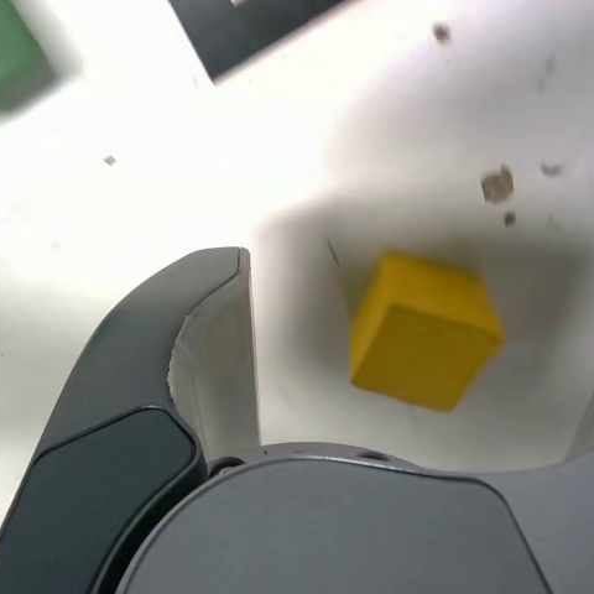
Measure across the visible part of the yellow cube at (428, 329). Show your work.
Real size ~ 5.5 cm
Edges: (408, 400), (447, 266)
Apparent size = sqrt((447 - 408)**2 + (400 - 266)**2) = 140 px
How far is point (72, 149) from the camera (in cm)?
19.3
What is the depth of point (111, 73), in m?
0.17
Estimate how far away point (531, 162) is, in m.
0.17
